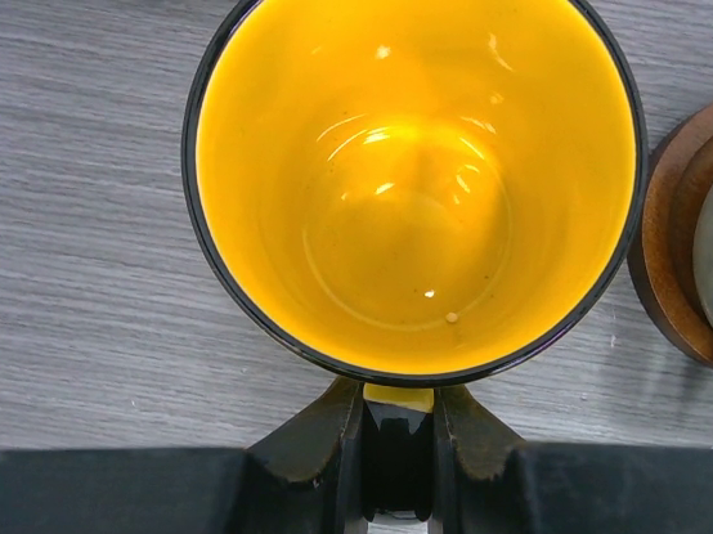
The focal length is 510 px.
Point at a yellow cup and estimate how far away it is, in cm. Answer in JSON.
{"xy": [412, 173], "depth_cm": 14.9}
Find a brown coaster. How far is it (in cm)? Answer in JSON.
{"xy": [687, 161], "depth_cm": 17.9}
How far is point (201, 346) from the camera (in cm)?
18.4
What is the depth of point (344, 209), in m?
0.147
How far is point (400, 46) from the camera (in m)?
0.120
